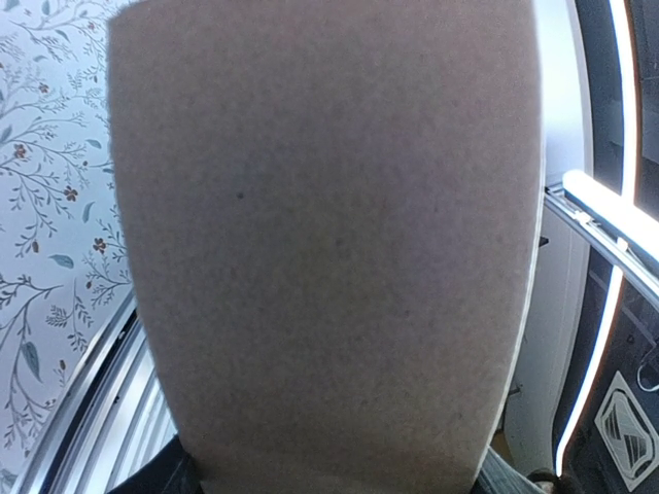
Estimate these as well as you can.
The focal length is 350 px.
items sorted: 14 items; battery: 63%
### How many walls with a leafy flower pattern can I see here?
There is one, on the left side.

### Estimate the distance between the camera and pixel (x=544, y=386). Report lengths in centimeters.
It's about 341.3 cm away.

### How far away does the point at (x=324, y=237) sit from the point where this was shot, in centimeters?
I'd say 4.7 cm.

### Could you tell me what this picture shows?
A large, blurry, brownish-pink speckled surface that looks like skin fills the middle of the view, with floral wallpaper and metal rails on the left and bright strip lights on the right.

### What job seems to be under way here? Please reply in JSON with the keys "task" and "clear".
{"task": "unknown, as a large close-up surface blocks most of the view", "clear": false}

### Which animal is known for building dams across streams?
The beaver

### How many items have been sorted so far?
14 items have been sorted so far.

